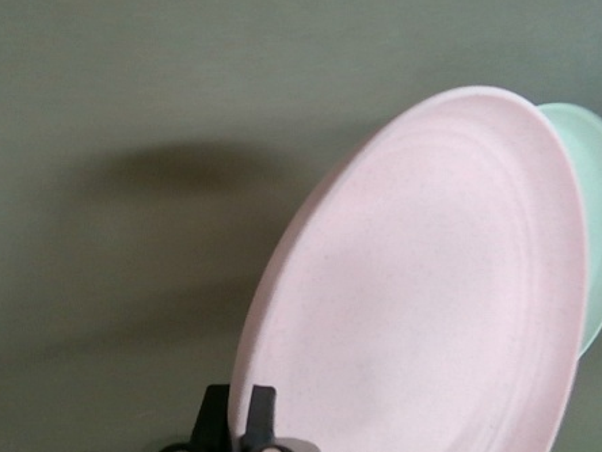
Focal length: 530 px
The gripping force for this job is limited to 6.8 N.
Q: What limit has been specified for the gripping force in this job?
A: 6.8 N
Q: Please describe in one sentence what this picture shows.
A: A black gripper holds the rim of a tilted pale pink plate above a plain grey-brown surface, with a mint-green dish partly visible behind it.
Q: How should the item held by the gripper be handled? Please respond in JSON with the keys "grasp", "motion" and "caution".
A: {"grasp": "hold firmly by the rim", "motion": "move slowly and level it before setting it down", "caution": "avoid knocking the neighbouring dish"}
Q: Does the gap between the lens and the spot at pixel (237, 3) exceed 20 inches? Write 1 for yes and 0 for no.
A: 0
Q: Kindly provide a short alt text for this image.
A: Gripper holding a pale pink plate
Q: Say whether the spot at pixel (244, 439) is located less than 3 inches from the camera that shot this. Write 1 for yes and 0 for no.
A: 0
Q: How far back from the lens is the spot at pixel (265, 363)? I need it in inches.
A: 6.5
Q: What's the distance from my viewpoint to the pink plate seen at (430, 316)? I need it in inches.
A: 8.2
